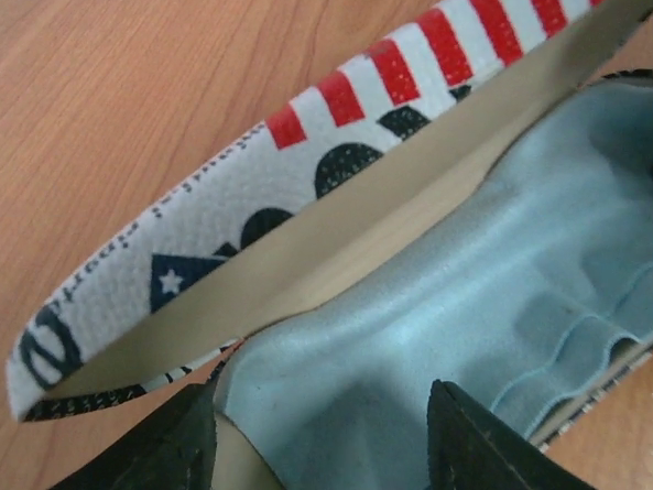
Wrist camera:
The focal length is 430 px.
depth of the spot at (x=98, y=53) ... 18.3 cm
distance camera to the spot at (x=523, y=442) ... 6.5 cm
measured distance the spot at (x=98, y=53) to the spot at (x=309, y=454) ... 18.1 cm
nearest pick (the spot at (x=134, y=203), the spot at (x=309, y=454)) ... The spot at (x=309, y=454)
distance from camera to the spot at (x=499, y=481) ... 6.1 cm
